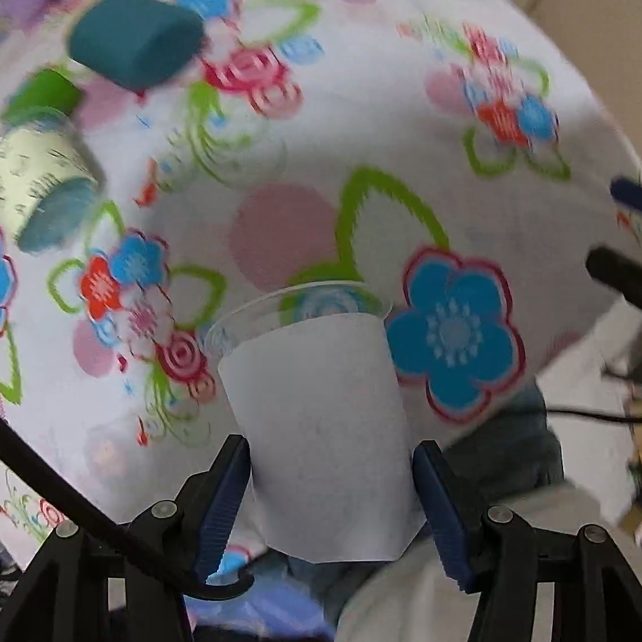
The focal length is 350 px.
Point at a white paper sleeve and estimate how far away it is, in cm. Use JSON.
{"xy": [325, 441], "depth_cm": 10.3}
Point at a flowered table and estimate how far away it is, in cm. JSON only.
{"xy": [381, 129], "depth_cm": 16.4}
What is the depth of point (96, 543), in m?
0.062
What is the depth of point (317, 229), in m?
0.172
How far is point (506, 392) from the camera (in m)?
0.180
